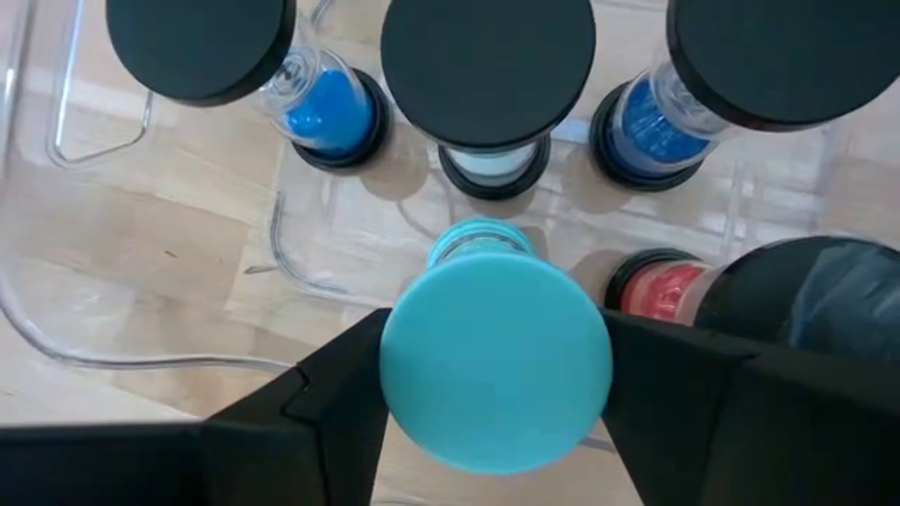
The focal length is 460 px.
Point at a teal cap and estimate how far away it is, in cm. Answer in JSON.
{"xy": [495, 368], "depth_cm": 8.4}
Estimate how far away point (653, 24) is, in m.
0.194
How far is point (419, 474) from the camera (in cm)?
20.3
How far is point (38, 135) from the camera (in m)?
0.231
